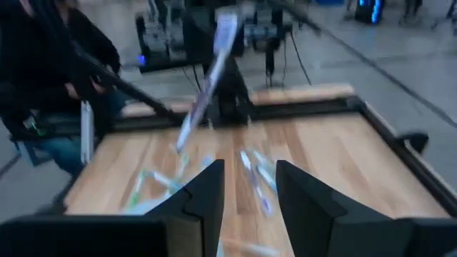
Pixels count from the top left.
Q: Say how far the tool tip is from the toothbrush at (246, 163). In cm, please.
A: Looks like 42.7 centimetres.
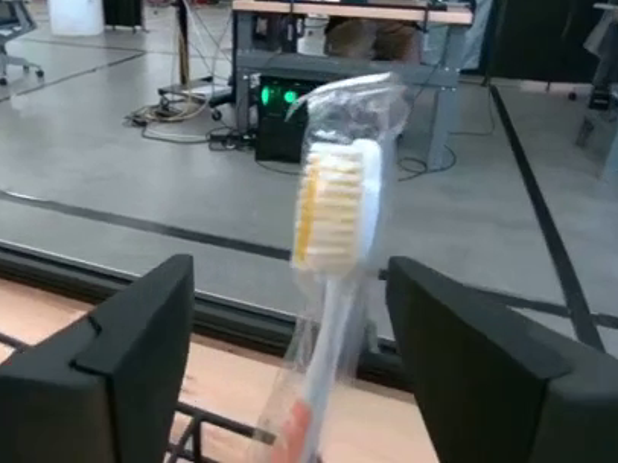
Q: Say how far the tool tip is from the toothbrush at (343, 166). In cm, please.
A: Looks like 2.6 centimetres.
